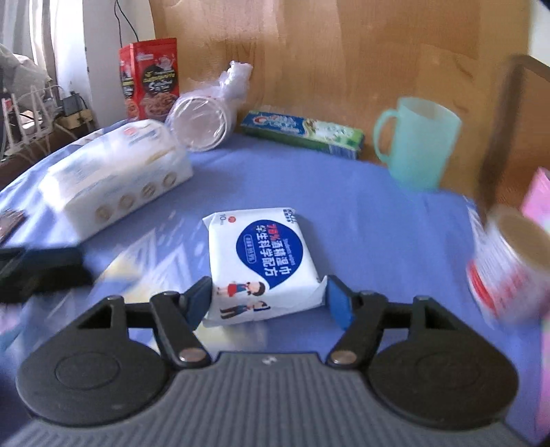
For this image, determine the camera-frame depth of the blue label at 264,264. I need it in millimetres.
Depth: 141 mm.

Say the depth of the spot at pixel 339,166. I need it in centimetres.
It's about 31.4 cm away.

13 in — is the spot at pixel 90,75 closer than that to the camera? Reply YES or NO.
NO

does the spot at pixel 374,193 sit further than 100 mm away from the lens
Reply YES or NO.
YES

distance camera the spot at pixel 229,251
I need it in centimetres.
The depth is 14.7 cm.

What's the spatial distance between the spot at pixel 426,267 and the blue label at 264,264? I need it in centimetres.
Approximately 12.8 cm.

